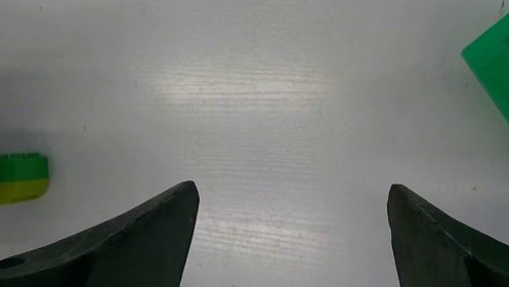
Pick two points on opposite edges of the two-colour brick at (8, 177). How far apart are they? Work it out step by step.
Physical size ≈ 4.1 cm
Opposite edges: (7, 154), (10, 203)
Apparent size = √((10 − 7)² + (203 − 154)²) = 49 px
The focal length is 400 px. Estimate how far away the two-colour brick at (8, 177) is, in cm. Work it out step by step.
Depth = focal length × physical size / apparent size = 400 × 4.1 / 49 = 33.5 cm
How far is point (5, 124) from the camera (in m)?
0.370
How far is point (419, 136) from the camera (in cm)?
27.9
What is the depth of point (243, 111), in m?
0.311
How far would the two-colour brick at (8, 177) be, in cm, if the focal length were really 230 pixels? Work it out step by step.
Depth = focal length × physical size / apparent size = 230 × 4.1 / 49 = 19.2 cm
